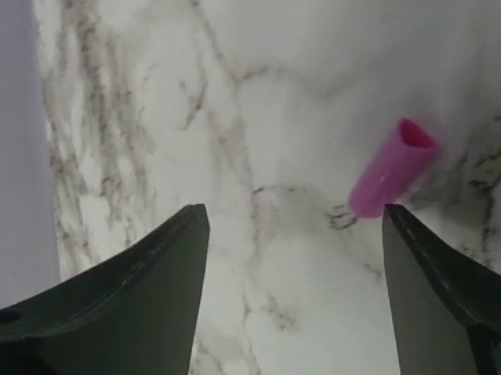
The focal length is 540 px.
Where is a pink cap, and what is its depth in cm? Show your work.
Pixel: (410, 150)
Endpoints: (373, 159), (409, 186)
Apparent size = √((409 − 373)² + (186 − 159)²) = 45 px
Real size ≈ 1.3 cm
Distance from the camera = focal length × real size ÷ apparent size = 540 × 1.3 ÷ 45 = 15.6 cm
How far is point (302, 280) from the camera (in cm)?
19.5
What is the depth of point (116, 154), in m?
0.24
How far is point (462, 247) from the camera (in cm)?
15.1
